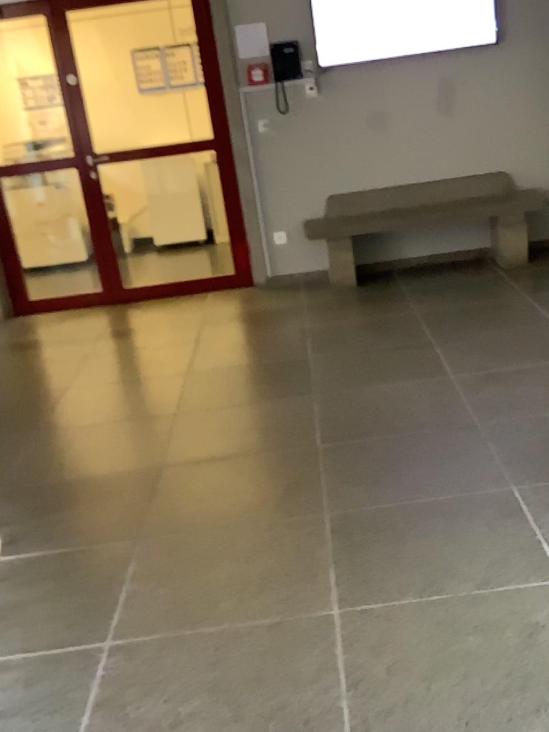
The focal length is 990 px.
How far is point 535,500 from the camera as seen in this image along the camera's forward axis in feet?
11.2

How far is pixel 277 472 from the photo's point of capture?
3979mm

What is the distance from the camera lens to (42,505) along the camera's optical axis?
399cm

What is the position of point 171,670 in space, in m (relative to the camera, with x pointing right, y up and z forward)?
(-0.29, -0.85, 2.75)

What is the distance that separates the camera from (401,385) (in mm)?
4785

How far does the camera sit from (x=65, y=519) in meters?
3.84

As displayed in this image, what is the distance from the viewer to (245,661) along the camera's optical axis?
9.02 feet

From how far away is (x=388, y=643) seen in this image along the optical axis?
2720 millimetres

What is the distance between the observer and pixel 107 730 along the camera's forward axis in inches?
99.8

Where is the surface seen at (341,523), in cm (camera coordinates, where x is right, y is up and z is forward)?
(24, -56, 346)

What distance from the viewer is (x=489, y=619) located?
2747 mm
